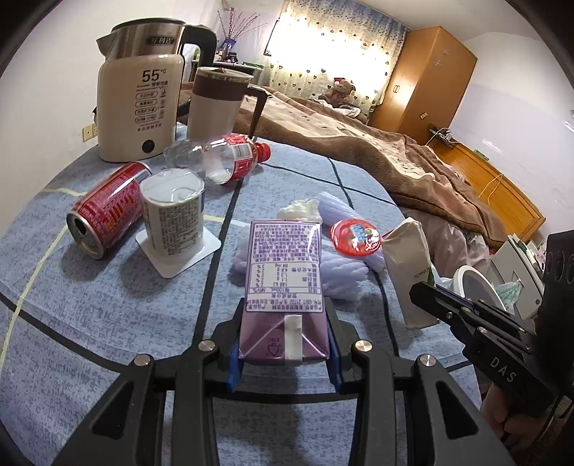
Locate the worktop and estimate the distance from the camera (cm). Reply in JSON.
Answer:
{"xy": [108, 305], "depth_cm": 11.6}

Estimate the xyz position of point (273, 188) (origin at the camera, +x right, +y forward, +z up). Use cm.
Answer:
(-1.4, 28.4, 7.6)

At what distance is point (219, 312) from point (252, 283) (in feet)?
0.226

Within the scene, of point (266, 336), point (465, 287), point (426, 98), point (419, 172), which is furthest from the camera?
point (426, 98)

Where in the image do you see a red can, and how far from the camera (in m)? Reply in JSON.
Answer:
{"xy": [108, 208], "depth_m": 0.126}

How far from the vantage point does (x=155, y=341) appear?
0.115 metres

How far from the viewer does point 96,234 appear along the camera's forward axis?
0.383 ft

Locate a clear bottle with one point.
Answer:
(222,158)

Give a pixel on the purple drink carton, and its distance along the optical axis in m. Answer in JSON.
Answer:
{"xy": [283, 287], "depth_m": 0.092}

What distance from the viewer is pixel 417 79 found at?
1341 mm

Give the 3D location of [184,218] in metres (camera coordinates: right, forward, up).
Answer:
(-0.068, 0.139, 0.019)

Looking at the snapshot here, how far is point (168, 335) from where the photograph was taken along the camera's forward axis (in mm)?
121

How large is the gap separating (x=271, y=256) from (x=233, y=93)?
28.3 cm

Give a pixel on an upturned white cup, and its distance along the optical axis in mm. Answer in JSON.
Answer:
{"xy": [172, 215], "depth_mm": 130}

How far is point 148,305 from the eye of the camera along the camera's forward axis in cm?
13.0

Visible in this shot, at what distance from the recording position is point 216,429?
0.088m

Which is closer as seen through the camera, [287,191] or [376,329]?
[376,329]

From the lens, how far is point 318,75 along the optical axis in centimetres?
201.7

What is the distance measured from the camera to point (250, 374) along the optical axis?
0.396 feet

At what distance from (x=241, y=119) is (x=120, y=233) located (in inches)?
21.06

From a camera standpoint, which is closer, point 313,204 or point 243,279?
point 243,279

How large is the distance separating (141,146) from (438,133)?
2283 millimetres
